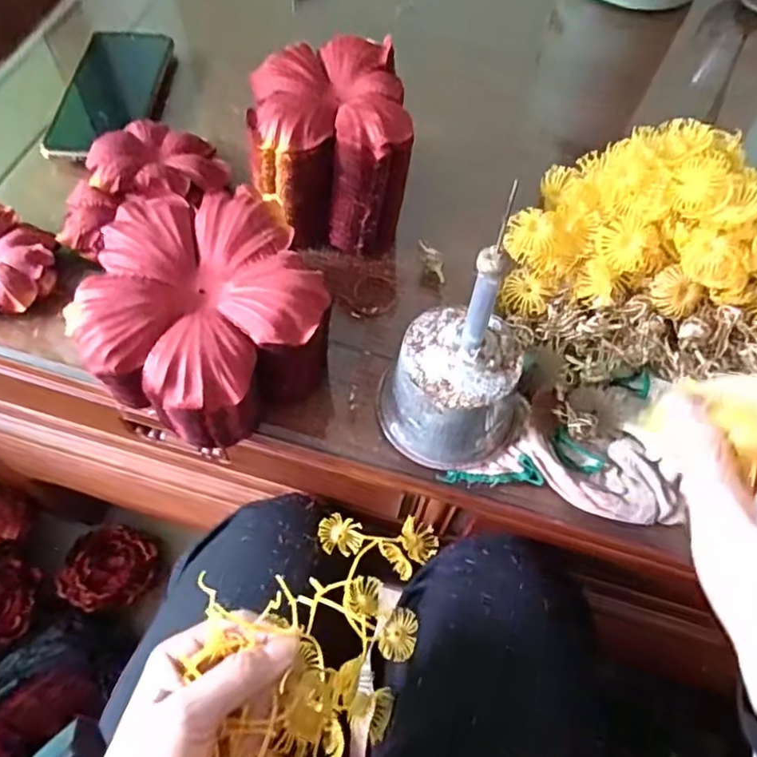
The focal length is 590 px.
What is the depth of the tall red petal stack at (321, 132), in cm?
42.5
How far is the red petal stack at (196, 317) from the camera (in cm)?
35.9
